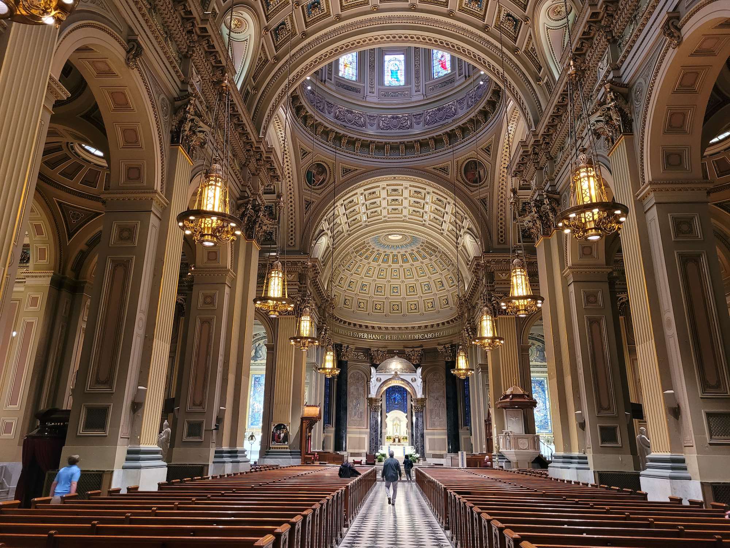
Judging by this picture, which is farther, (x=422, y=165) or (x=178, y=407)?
(x=422, y=165)

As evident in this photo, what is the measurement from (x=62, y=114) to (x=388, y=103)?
14.9 metres

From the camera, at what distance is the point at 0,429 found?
11539 millimetres

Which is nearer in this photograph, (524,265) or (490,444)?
(524,265)

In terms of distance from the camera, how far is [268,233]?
61.4ft

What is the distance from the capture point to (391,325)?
28.9 meters

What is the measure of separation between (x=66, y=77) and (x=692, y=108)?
9.98 meters

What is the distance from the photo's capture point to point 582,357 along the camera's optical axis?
9938mm

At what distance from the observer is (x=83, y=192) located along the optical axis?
40.4 ft

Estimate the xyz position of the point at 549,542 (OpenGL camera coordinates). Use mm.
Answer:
(1065, -1549, -2904)

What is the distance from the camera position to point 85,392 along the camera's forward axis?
7012mm

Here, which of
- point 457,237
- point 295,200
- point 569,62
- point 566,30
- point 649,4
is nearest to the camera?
point 649,4

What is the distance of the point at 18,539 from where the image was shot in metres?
2.70

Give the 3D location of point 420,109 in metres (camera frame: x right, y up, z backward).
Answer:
(2.36, 6.95, -21.33)

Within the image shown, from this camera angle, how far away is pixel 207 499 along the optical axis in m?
4.73

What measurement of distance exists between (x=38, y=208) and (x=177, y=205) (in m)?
6.28

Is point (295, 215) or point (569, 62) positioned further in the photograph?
point (295, 215)

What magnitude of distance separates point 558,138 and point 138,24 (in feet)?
27.6

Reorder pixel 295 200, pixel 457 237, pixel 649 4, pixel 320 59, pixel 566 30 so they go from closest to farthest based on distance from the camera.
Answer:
pixel 649 4 < pixel 566 30 < pixel 320 59 < pixel 295 200 < pixel 457 237

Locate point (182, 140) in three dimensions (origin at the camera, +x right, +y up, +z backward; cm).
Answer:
(-310, 228, -856)

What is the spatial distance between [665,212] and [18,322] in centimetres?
1415

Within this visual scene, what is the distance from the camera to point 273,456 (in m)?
17.0

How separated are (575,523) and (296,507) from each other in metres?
2.20
